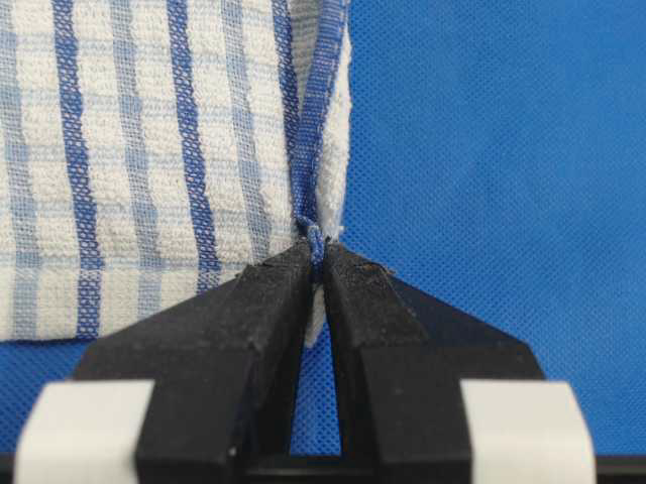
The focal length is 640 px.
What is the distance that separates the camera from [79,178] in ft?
0.501

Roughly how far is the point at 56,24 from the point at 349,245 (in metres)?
0.093

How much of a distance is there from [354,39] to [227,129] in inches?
1.91

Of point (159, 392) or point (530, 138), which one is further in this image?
point (530, 138)

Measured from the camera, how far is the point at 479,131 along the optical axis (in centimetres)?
19.0

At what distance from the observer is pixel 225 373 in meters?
0.077

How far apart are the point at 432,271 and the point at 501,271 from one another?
0.022 metres

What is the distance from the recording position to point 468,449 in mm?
66

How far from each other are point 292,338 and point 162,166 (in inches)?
2.33

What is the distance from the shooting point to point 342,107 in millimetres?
168

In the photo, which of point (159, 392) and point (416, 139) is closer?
point (159, 392)

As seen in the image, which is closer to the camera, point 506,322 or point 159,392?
point 159,392

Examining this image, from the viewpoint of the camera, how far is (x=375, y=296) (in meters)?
0.112

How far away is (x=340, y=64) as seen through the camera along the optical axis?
0.553 feet

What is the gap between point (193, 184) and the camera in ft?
0.520

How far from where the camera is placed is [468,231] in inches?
7.37

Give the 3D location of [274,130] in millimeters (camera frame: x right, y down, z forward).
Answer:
(-10, -28, 166)

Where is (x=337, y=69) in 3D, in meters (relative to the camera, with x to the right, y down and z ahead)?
(0.007, -0.044, 0.166)

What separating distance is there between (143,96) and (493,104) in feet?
0.333

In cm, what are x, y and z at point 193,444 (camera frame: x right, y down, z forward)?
(-1.2, 2.1, 6.6)

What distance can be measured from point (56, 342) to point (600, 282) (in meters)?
0.158
